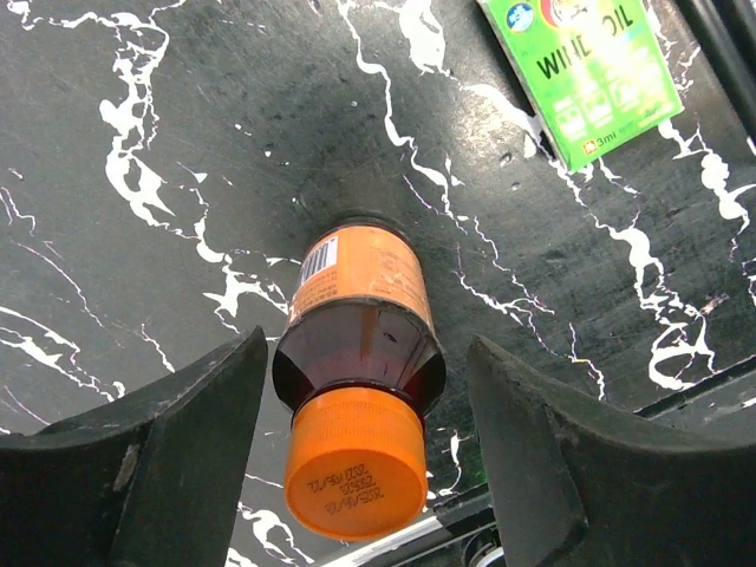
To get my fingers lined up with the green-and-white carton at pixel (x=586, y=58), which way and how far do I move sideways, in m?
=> Right 0.060 m.
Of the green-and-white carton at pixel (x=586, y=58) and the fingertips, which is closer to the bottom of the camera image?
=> The fingertips.
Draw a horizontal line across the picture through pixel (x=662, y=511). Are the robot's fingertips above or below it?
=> Above.
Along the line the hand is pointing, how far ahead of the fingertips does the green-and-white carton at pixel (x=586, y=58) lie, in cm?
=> Around 4.5 cm.
